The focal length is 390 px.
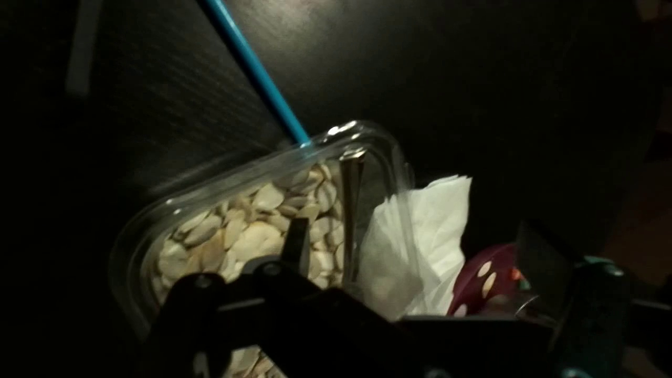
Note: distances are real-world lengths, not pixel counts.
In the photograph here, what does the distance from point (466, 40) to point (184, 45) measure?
0.208 metres

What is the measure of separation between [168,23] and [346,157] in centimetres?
10.4

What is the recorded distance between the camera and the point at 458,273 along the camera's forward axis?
35.2 centimetres

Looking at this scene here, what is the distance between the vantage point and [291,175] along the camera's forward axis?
196mm

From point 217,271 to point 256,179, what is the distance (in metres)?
0.047

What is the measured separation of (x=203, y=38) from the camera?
19.1cm

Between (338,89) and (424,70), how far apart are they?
7.6 centimetres

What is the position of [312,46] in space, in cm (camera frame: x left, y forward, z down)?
(1.6, 22.4, -8.4)

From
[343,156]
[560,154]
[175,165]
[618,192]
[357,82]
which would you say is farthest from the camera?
[618,192]

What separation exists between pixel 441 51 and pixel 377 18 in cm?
6.4

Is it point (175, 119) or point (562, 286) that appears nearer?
point (562, 286)

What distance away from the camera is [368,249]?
0.866ft

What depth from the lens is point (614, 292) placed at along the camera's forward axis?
10.0cm

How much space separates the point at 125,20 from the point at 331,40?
108 mm

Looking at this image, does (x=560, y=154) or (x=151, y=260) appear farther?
(x=560, y=154)

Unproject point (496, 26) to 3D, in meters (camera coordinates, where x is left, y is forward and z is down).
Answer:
(-0.126, 0.309, -0.132)

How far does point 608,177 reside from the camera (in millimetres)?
498

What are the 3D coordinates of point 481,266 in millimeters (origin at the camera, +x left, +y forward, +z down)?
(-135, 365, 72)

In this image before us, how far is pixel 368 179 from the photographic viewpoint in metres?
0.194

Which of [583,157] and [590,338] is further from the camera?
[583,157]

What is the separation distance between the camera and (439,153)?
0.307 meters

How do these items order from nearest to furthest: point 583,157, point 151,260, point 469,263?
point 151,260 → point 469,263 → point 583,157

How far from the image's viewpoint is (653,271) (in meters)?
1.658
